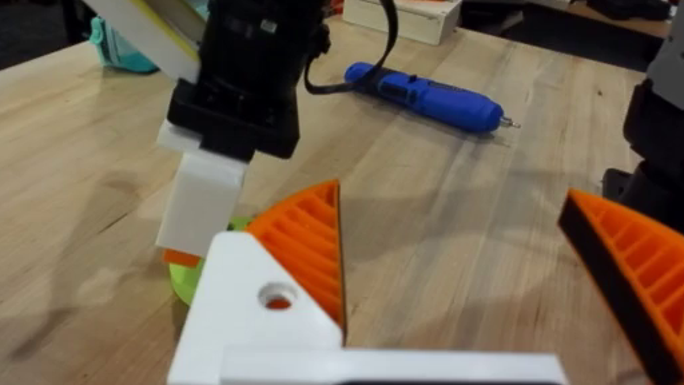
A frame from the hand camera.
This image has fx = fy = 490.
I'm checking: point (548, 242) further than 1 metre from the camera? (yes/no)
no
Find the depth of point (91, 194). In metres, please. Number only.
0.42
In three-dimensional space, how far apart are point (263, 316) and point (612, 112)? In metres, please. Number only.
0.71
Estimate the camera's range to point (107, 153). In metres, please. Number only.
0.48
